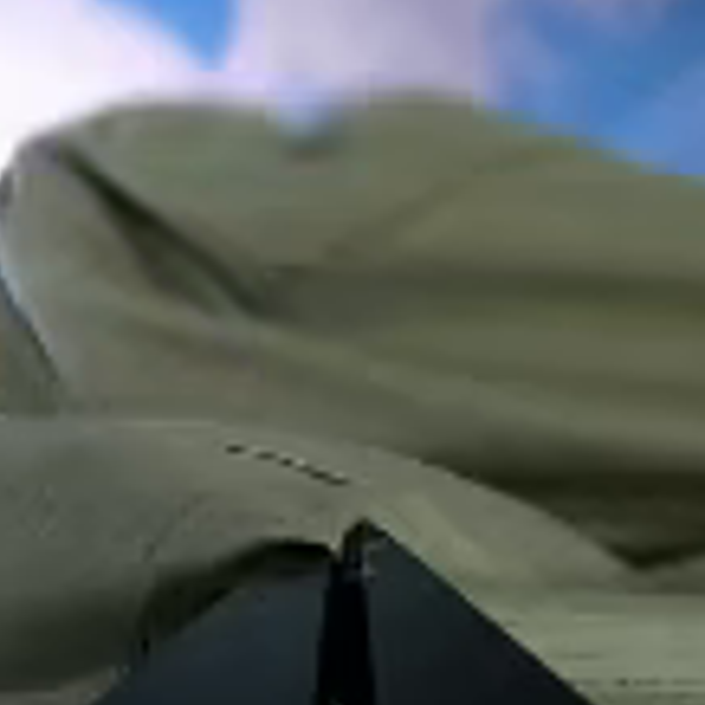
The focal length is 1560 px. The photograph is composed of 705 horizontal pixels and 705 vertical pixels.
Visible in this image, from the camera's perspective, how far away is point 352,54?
661 millimetres

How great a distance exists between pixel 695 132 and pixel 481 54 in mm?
152

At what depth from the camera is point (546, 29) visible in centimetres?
75.5

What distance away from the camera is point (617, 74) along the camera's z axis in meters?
0.782

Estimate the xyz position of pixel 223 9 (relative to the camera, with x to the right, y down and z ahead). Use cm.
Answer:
(-5.2, -13.9, 62.3)

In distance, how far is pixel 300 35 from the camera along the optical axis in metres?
0.644

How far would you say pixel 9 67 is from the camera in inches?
21.80

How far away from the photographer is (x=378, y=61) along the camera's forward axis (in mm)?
671

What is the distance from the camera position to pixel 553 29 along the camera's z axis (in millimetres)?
758

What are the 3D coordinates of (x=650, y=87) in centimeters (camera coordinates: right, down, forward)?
(15.2, -13.6, 79.5)

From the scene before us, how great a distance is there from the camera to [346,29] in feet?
2.173

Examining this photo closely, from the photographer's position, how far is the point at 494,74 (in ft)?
2.356

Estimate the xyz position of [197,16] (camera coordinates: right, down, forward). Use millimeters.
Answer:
(-62, -134, 614)
